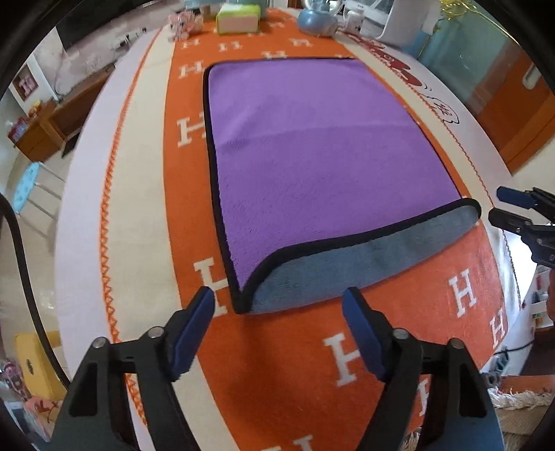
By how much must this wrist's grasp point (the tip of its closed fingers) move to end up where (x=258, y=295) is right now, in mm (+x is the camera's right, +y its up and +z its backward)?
(-11, -4, -2)

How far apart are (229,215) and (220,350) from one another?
0.108 metres

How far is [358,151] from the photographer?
20.4cm

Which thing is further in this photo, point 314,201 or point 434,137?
point 434,137

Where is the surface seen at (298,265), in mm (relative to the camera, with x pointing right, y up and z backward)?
(15, -20, -140)

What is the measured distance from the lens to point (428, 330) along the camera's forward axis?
150mm

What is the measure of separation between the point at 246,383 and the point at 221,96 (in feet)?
0.988

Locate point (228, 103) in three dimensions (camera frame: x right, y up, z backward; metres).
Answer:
(-0.058, 0.157, -0.216)

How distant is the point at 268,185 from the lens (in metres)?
0.183

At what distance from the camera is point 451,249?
179 millimetres

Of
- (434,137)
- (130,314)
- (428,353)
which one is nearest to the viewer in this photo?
(428,353)

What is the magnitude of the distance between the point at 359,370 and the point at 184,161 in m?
0.250

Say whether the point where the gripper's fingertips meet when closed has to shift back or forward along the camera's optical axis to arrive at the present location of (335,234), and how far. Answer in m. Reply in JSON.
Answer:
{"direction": "forward", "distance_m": 0.041}

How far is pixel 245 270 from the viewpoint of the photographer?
0.515 feet

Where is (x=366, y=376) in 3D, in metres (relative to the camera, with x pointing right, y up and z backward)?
(0.074, -0.117, -0.137)

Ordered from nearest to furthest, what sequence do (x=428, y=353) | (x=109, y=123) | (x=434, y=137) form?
(x=428, y=353)
(x=109, y=123)
(x=434, y=137)

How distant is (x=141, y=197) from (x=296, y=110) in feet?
0.637

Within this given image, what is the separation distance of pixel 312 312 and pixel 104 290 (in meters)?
0.186

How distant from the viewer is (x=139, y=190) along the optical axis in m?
0.179

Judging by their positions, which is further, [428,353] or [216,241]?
[216,241]

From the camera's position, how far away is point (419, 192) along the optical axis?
0.194 meters

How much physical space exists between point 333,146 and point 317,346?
18.8 cm

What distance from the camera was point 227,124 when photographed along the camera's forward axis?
20.5 cm

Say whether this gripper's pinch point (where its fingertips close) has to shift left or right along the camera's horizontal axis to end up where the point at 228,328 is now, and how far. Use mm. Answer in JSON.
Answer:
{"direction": "left", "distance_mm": 35}

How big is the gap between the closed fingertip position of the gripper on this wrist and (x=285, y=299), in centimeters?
1.4

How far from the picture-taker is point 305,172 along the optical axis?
18.9 cm
